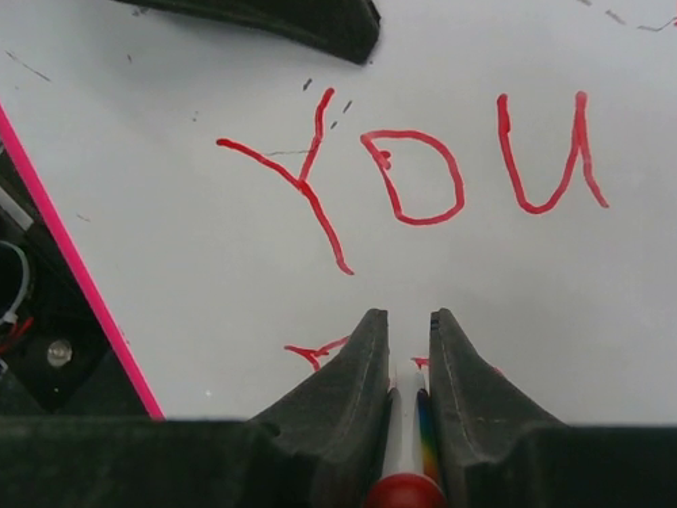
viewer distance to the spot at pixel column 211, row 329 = 9.4 inches.
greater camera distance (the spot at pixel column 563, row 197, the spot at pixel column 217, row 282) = The spot at pixel column 217, row 282.
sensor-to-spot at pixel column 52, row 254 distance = 18.0 inches.
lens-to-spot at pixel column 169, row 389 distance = 10.2 inches.
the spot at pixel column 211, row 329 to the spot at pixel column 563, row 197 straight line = 5.6 inches.
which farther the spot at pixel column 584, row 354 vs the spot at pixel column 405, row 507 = The spot at pixel column 584, row 354.
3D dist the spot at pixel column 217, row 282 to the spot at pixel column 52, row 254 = 11.1 inches.
